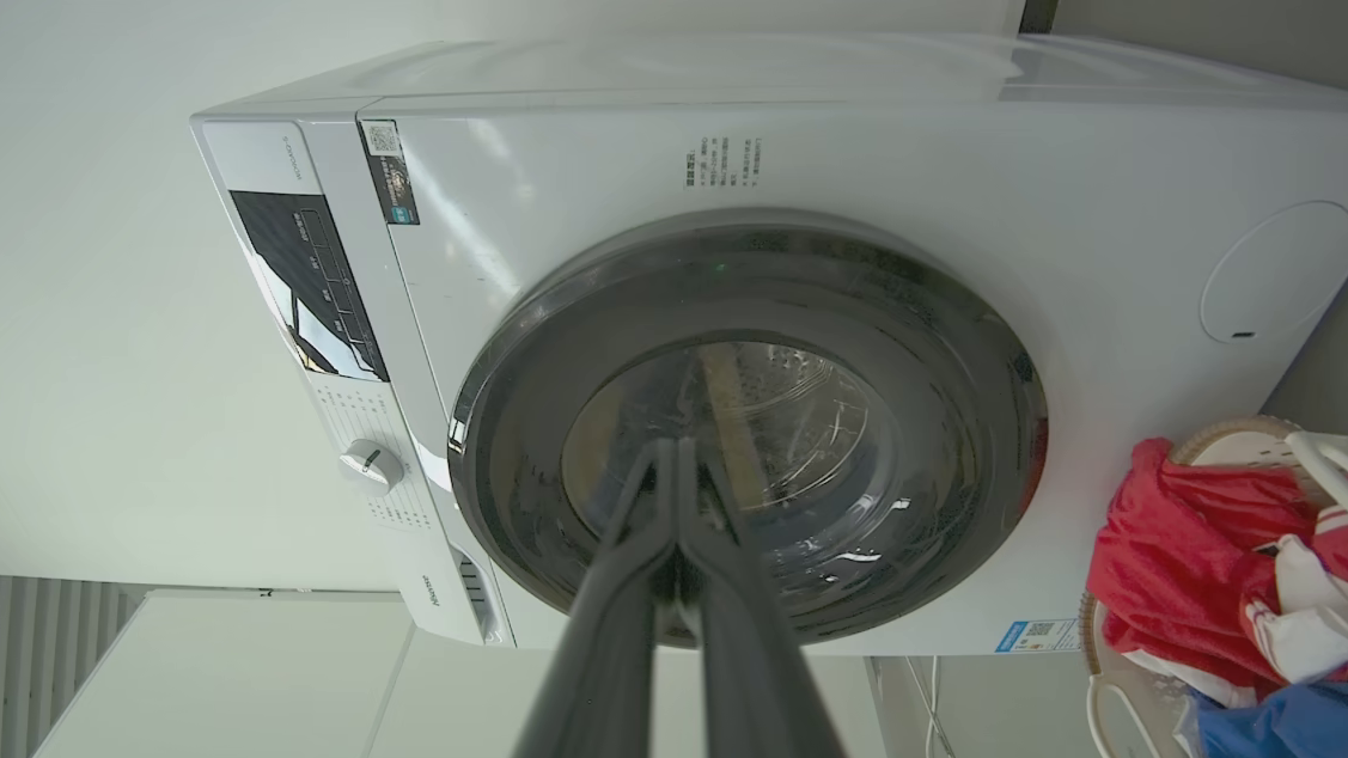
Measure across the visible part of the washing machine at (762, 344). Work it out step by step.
Real size ≈ 82.2 cm
Edge pixels: (286, 344), (1300, 344)
Size in pixels = 1300 - 286 = 1014 px
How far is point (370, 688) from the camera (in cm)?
135.5
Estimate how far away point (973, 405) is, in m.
0.433
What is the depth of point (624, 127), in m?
0.361
